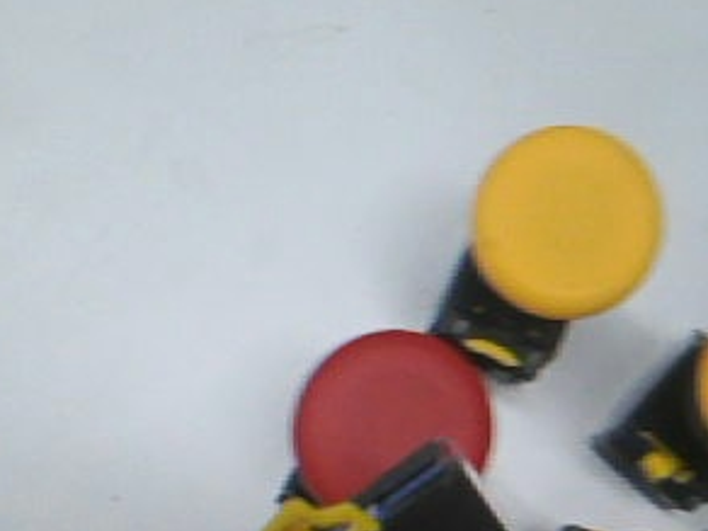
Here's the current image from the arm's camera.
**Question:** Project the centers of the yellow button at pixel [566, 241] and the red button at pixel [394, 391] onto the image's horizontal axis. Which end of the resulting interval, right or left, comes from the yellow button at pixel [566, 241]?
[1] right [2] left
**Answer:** 1

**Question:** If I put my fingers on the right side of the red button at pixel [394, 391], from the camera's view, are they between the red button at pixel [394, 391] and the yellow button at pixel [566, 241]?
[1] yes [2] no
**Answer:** 1

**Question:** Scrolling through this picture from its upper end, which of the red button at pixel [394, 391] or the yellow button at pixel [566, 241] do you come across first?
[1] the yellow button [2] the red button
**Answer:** 1

